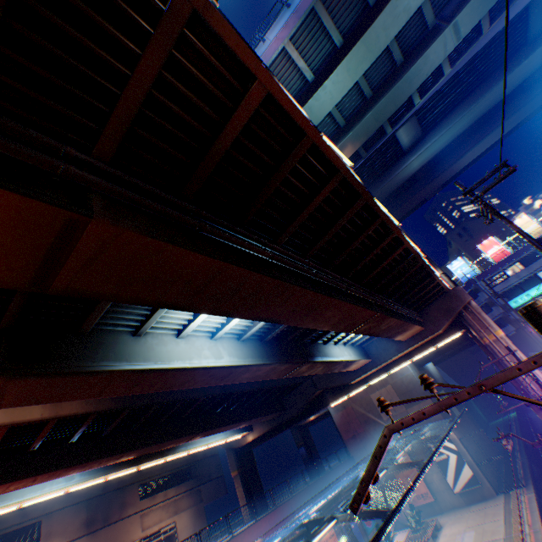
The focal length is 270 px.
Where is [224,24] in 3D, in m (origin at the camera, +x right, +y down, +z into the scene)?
(-0.74, -3.96, 4.36)

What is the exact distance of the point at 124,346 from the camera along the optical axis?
9.23m

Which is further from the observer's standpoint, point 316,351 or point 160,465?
point 160,465

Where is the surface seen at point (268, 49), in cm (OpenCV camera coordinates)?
(-21, -1542, 1888)

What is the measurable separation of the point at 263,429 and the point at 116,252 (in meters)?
31.6

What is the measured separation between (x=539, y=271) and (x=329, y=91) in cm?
4744

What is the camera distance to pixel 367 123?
23.6 meters

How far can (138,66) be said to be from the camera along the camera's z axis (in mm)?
4285

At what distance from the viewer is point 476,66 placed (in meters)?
27.0

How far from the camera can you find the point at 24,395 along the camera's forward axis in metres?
7.67

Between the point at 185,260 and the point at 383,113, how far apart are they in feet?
81.4

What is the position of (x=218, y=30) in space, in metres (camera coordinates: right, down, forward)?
(-0.86, -3.89, 4.38)

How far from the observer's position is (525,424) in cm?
4825

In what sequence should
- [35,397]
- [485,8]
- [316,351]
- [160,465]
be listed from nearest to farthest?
[35,397]
[316,351]
[485,8]
[160,465]

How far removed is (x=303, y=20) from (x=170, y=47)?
19023 mm

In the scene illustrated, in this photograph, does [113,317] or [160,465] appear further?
[160,465]

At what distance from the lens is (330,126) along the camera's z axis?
24.3 metres

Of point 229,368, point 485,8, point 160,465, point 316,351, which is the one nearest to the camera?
point 229,368

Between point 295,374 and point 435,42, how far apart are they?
87.1ft

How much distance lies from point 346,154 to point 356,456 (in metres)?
35.0

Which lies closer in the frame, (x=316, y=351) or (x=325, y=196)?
(x=325, y=196)

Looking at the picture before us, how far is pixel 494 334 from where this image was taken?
20.3m

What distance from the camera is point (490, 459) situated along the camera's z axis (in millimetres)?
26234
